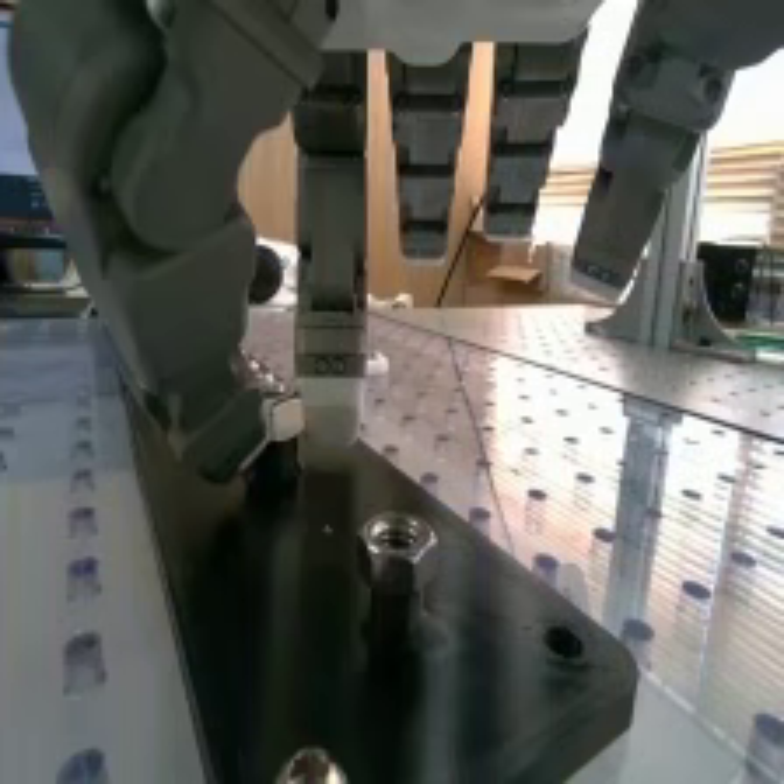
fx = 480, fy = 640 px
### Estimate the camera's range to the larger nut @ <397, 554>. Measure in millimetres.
Its depth is about 80 millimetres.

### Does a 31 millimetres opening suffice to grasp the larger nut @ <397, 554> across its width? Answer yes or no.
Yes

